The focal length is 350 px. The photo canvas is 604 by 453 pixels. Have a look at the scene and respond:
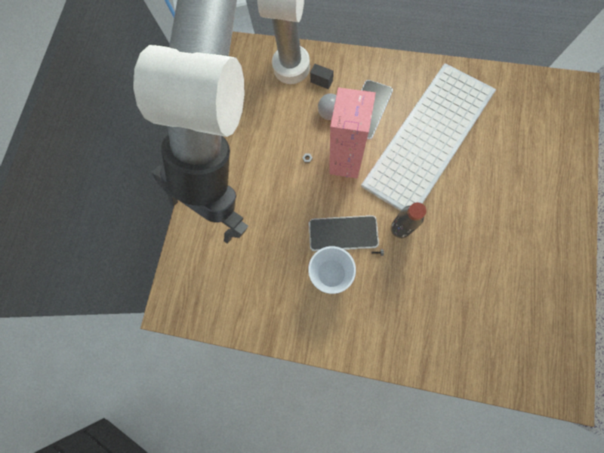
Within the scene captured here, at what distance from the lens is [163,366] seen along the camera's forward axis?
1503mm

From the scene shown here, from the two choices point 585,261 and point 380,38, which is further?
point 380,38

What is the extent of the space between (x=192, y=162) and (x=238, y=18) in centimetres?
184.3

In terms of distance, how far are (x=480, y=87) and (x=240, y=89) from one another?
2.217 feet

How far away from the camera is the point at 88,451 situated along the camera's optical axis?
1239mm

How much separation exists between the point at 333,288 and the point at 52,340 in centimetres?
151.1

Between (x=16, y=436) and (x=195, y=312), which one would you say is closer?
(x=195, y=312)

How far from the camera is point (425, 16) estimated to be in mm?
970

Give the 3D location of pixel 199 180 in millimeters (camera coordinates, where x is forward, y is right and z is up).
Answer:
(368, -108, 49)

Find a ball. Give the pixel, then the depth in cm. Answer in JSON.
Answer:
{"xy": [327, 106], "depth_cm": 76.5}

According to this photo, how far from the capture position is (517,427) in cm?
135.9

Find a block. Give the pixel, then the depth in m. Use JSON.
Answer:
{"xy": [322, 76], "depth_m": 0.800}

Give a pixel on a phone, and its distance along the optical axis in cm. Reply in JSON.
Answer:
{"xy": [343, 232], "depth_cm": 74.5}

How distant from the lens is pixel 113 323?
1.559 m

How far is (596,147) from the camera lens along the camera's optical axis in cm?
75.7

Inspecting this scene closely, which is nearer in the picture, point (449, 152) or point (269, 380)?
point (449, 152)

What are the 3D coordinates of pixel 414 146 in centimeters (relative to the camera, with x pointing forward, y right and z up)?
(76.8, 24.6, 17.5)

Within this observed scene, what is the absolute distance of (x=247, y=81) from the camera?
0.854m

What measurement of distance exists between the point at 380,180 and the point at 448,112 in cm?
22.1

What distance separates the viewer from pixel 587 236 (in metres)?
0.716

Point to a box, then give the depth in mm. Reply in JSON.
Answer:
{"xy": [349, 130], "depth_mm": 579}
